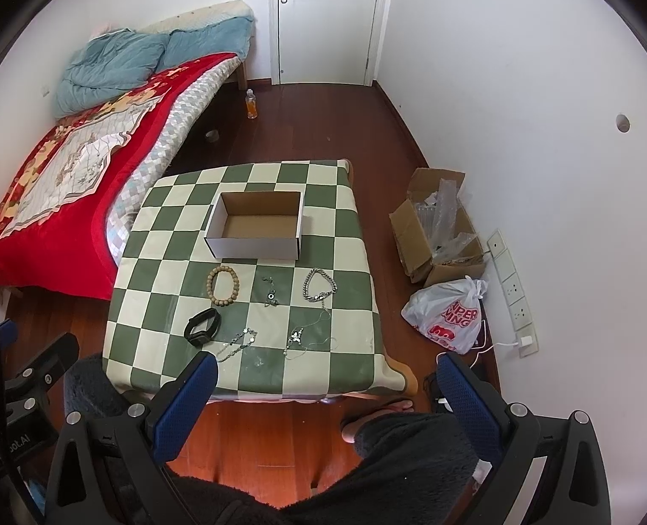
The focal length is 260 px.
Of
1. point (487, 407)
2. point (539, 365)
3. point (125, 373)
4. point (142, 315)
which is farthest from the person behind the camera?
point (539, 365)

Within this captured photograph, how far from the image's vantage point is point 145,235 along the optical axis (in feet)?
1.776

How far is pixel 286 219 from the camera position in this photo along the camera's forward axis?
573 millimetres

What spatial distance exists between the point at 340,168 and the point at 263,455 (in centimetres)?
90.6

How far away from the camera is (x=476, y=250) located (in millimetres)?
867

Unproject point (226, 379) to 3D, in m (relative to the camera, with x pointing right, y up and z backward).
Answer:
(-0.167, -0.197, -0.391)

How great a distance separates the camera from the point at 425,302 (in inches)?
33.57

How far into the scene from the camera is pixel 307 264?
51.7cm

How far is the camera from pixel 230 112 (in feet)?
5.647

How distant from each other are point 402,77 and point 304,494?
7.644 ft

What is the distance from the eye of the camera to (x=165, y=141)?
2.532 feet

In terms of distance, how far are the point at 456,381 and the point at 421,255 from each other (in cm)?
85.3

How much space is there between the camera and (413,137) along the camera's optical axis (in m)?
1.473

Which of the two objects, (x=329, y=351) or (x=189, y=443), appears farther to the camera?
(x=189, y=443)

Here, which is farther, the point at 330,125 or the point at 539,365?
the point at 330,125

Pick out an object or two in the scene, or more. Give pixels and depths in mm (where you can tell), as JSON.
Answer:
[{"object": "wooden bead bracelet", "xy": [223, 284]}, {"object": "black wristband", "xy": [202, 326], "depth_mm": 439}, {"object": "bottle", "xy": [251, 104], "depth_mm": 1560}, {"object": "small dark pendant chain", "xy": [270, 293]}, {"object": "empty white cardboard box", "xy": [256, 231]}, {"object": "green-and-cream checked table", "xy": [160, 279], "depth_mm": 483}]

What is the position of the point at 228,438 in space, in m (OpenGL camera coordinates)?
(-0.316, -0.574, -0.676)

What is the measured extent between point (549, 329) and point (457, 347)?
0.348 metres
